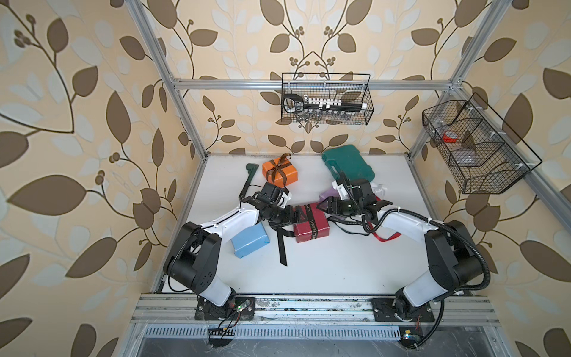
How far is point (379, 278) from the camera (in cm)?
82.0
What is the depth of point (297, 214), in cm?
77.4
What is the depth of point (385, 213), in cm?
61.7
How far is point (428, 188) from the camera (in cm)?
113.0
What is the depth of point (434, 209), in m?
1.055
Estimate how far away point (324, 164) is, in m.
1.169
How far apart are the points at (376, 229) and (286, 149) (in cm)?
74.1
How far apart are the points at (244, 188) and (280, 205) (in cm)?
33.1
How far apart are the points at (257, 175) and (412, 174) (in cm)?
82.0
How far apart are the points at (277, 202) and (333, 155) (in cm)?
54.1
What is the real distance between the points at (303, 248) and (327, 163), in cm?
46.0
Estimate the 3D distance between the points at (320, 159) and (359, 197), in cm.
50.0
